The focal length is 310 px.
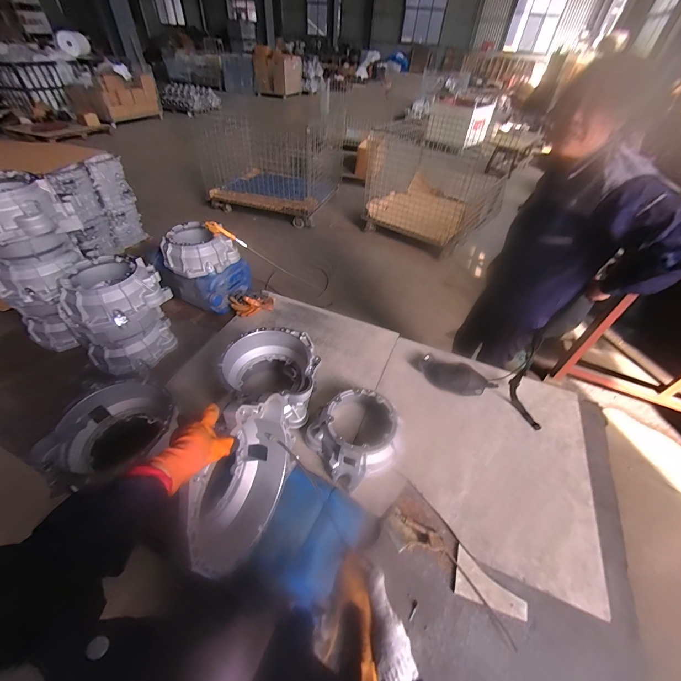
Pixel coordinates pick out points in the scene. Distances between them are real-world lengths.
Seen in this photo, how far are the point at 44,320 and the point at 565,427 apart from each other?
7.738 ft

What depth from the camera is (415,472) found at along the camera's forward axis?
1.109 metres

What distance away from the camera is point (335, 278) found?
103.10 inches

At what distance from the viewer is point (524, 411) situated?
129.7 cm

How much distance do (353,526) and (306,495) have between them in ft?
0.473

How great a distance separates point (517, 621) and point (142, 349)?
5.384 feet

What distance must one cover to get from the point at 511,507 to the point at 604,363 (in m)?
1.581

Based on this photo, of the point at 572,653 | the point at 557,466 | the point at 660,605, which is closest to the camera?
the point at 572,653

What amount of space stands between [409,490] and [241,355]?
774 millimetres

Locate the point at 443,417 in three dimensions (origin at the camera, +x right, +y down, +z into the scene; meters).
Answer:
(0.426, 0.317, 1.275)

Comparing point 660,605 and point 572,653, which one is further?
point 660,605

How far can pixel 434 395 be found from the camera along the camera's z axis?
135.2cm

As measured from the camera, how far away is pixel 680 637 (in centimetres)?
137.7

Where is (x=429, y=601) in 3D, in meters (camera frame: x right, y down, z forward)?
(0.241, 0.711, 0.843)

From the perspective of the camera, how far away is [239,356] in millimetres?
1197

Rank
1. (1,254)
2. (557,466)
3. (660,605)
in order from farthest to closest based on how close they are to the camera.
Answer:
(660,605) > (1,254) > (557,466)

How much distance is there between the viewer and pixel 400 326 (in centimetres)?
243.0

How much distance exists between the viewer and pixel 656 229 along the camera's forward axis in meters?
0.813

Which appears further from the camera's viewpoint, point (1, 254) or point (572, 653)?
point (1, 254)

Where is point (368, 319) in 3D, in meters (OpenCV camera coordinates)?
(0.216, -0.164, 2.396)

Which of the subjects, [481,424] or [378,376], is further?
[378,376]

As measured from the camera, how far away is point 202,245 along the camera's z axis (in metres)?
1.477

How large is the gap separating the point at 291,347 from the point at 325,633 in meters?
0.938
